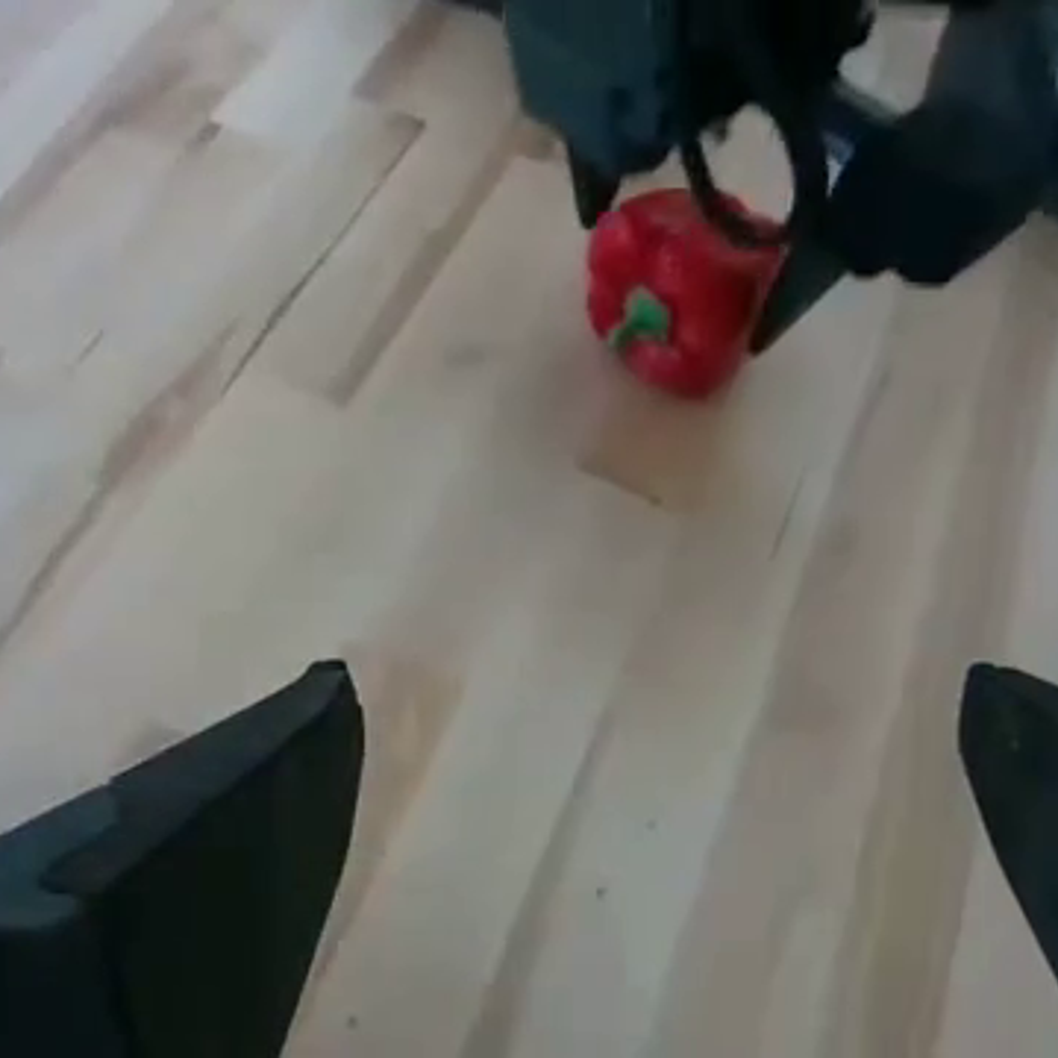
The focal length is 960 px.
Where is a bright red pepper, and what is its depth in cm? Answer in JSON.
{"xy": [674, 283], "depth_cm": 32.9}
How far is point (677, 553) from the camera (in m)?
0.342
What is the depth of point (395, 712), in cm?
30.7
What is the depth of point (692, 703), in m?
0.317
